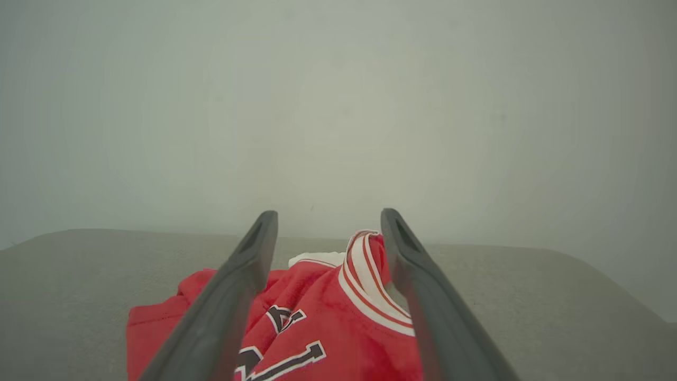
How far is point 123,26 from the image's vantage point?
1.737ft

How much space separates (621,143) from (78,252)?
1008mm

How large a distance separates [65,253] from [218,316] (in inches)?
22.21

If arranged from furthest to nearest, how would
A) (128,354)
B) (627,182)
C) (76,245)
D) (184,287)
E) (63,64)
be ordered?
(63,64)
(627,182)
(76,245)
(184,287)
(128,354)

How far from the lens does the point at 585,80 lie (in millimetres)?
452

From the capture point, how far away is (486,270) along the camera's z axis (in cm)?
35.3

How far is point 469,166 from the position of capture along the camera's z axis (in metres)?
0.534

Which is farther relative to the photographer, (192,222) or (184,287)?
(192,222)

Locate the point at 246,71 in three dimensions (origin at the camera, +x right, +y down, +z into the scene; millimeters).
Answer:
(-194, -289, 529)

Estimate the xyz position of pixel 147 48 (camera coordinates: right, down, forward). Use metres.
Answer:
(-0.416, -0.352, 0.539)

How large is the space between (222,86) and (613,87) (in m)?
0.760

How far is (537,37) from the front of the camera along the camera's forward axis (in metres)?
0.442

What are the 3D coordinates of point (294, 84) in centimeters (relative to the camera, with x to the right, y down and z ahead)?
(-9.4, -25.8, 52.6)

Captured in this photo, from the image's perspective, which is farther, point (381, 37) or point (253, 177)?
point (253, 177)

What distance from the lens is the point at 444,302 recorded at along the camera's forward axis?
70 millimetres

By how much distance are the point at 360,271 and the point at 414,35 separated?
1.479ft

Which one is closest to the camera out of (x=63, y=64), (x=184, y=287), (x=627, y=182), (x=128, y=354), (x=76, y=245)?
(x=128, y=354)

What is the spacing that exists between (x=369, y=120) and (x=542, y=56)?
33.0cm

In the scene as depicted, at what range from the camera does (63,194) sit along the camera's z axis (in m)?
0.703

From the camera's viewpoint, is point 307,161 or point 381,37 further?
point 307,161

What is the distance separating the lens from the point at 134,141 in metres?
0.616

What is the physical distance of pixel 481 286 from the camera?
31.9cm

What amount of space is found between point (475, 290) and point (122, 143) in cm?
81.3
